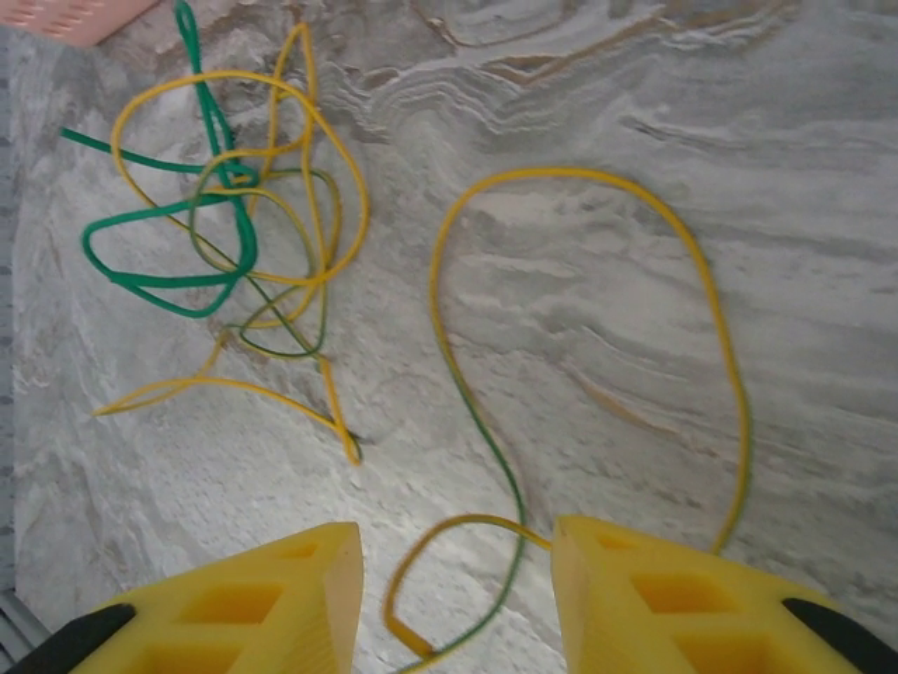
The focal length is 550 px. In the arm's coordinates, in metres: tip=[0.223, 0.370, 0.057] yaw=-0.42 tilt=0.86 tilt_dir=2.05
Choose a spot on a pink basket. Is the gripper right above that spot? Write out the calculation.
Pink basket: at (73, 21)
Where the gripper would land: (573, 500)
Offset right in the picture ≈ -0.254 m
Offset up in the picture ≈ 0.208 m
Picture right, in the arm's axes = (cos(yaw), sin(yaw)) = (cos(-0.42), sin(-0.42)) = (0.913, -0.408)
Picture up, in the arm's axes = (-sin(yaw), cos(yaw)) = (0.408, 0.913)
Move = offset right * picture right + offset up * picture up = -0.254 * (0.913, -0.408) + 0.208 * (0.408, 0.913) = (-0.147, 0.294) m
New position = tip + move = (0.223, 0.370) + (-0.147, 0.294) = (0.076, 0.664) m
Length of the move = sqrt((-0.147)^2 + 0.294^2) = 0.329 m
Lined up (within 0.02 m)? 0.329 >= 0.02, so no
